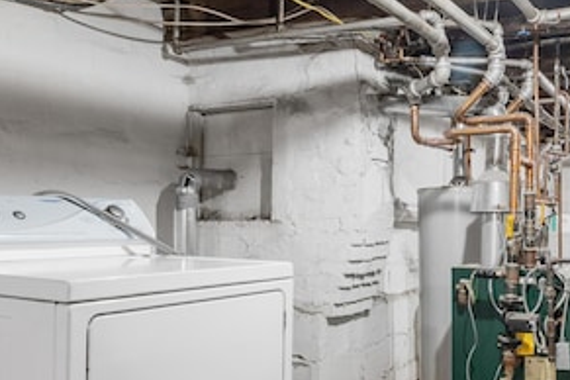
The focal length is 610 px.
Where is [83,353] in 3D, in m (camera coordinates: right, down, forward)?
(-0.41, 0.35, 1.34)

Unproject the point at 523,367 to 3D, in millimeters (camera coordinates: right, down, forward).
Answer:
(1126, 833, 2655)

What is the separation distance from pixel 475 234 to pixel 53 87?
7.04ft

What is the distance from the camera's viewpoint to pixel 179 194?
325 centimetres

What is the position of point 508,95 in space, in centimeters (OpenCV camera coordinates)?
(143, -61, 380)

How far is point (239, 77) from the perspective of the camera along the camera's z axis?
3.63 meters

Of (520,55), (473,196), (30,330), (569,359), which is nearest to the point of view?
(30,330)

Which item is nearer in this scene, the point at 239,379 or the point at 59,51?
the point at 239,379

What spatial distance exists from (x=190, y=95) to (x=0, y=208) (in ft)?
6.51

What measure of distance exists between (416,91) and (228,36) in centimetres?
104

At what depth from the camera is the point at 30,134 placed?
2.99 metres

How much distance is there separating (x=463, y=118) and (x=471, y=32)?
62 centimetres

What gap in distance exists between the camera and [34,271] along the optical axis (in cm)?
156

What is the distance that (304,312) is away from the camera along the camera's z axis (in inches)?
128

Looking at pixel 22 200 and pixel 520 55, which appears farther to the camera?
pixel 520 55

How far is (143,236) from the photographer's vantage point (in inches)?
83.0

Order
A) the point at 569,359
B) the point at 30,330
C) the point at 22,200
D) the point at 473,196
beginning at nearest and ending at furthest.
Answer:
1. the point at 30,330
2. the point at 22,200
3. the point at 569,359
4. the point at 473,196

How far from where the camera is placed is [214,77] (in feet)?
12.2

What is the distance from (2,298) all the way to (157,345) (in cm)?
33

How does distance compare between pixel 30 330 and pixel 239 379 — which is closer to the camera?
pixel 30 330

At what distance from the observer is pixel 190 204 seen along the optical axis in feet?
10.6

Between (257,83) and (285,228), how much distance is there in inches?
32.6

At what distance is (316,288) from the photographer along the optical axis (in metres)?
3.23
